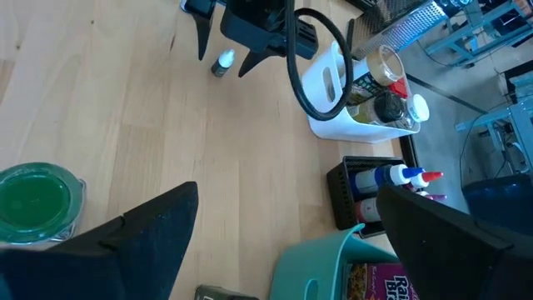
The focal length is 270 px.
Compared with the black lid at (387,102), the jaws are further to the left in the image.
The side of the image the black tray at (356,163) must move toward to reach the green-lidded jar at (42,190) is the left.
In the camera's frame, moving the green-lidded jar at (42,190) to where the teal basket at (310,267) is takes 6.7 in to the right, 3.7 in down and 4.5 in forward.
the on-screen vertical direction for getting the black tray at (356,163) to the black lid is up
